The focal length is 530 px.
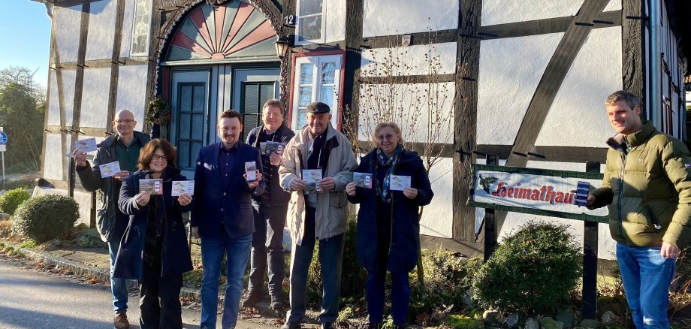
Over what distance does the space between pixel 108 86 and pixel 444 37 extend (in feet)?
22.5

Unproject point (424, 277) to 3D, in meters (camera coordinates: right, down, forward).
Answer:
(0.77, 1.09, 5.12)

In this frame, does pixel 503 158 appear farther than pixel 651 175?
Yes

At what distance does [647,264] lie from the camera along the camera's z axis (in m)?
3.10

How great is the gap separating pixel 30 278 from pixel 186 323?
2.99 m

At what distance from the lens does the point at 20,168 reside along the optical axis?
74.1 ft

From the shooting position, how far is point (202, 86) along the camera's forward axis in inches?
366

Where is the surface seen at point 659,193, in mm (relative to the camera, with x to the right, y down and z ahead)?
(1816, 167, 3062)

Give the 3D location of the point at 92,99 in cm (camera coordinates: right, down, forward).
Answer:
(-503, -129, 1053)

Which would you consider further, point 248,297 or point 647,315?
point 248,297

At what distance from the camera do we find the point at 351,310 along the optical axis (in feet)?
15.0

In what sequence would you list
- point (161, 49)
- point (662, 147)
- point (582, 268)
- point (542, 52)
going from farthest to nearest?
point (161, 49) > point (542, 52) > point (582, 268) > point (662, 147)

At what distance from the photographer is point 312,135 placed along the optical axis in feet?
13.9

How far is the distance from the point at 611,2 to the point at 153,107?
7240 mm

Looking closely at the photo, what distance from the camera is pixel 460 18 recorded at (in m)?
6.50

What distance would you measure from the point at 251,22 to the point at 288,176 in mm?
5175

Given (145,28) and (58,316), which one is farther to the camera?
(145,28)

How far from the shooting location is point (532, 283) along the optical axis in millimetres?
4055

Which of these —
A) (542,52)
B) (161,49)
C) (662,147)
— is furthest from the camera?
(161,49)

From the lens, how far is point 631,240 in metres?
3.15

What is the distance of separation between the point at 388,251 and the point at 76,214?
242 inches

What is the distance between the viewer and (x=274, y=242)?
4.65 m

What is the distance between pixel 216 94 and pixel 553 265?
21.6ft
